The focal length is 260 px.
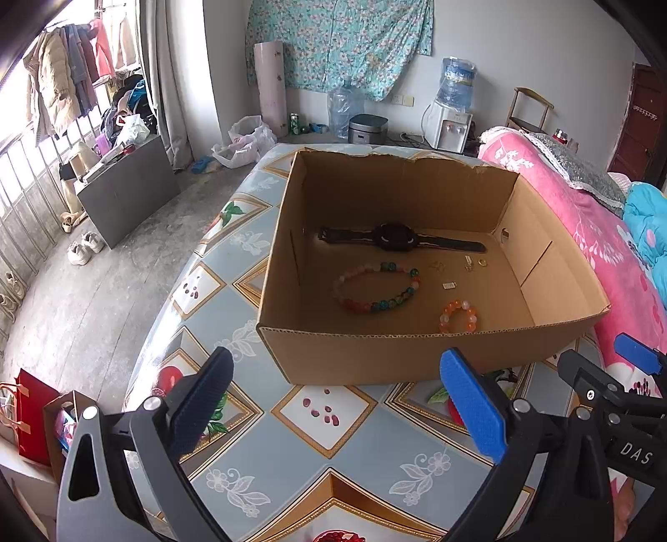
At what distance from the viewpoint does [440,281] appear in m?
0.285

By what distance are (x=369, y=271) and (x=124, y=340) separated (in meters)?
0.961

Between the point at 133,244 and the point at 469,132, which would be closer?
the point at 133,244

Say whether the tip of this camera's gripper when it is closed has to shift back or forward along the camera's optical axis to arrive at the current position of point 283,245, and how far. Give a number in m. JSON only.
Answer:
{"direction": "forward", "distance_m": 0.056}

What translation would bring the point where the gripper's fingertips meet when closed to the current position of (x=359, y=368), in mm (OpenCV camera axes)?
(18, 26, 39)

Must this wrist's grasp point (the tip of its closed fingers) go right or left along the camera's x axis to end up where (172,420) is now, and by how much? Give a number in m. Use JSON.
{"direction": "left", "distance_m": 0.049}

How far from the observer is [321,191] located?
0.971 ft

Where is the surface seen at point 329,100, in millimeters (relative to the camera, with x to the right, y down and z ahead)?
(-31, -1289, 1499)

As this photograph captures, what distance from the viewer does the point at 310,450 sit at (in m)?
0.180

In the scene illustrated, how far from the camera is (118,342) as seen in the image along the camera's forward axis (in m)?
0.702

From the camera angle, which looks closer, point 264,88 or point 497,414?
point 497,414

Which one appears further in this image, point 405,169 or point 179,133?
point 179,133

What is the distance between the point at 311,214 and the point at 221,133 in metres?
1.530

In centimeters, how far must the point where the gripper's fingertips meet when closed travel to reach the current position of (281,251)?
8.3

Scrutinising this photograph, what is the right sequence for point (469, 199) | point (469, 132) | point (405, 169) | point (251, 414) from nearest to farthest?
point (251, 414) < point (405, 169) < point (469, 199) < point (469, 132)

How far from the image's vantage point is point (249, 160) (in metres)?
1.371

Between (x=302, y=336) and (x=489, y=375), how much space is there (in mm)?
205

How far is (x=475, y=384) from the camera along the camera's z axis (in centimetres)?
7.7

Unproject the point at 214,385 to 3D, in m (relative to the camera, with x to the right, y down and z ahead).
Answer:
(-0.047, 0.041, 0.087)

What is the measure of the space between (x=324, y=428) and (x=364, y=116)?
184.1 cm

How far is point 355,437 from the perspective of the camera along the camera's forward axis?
0.187m

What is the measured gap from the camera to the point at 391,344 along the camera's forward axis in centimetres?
13.3

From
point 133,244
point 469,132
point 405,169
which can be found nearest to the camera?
point 405,169

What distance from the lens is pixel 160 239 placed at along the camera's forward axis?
1028 mm

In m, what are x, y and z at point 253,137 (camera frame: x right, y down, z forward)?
(-0.495, -0.881, 1.344)

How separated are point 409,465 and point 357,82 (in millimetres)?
2080

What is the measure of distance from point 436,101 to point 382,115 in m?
0.444
